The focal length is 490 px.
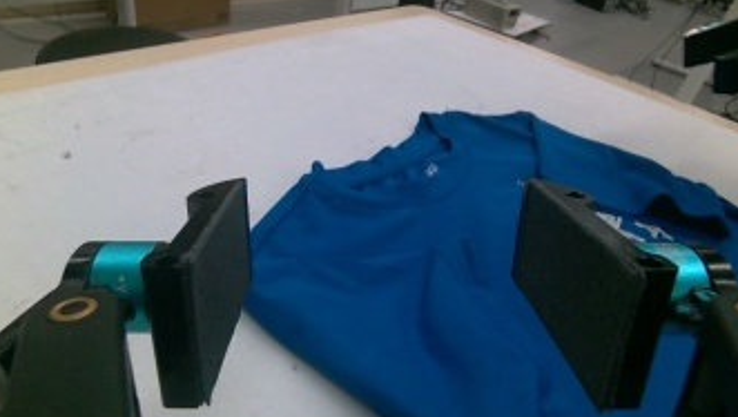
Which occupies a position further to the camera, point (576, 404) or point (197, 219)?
point (576, 404)

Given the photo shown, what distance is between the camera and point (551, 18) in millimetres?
3631

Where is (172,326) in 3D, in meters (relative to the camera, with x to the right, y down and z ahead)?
(-0.031, 0.018, 0.074)

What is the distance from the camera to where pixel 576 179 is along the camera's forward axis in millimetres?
350

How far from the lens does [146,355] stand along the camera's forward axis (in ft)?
0.59

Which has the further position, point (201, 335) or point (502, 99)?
point (502, 99)

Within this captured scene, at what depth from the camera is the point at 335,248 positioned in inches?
9.66

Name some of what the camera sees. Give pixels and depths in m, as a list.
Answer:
- shirt (449, 277): 0.238 m

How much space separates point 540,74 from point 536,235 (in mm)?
480

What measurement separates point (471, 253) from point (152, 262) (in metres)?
0.21

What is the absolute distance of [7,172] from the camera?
247 mm

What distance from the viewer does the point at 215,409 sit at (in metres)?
0.17

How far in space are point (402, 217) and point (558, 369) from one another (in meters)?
0.11

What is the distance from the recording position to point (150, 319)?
0.07m

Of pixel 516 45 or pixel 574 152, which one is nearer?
pixel 574 152

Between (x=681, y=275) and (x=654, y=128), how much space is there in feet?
1.50

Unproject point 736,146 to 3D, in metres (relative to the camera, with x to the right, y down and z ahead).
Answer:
(0.347, -0.059, 0.475)

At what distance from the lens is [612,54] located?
314.4 cm
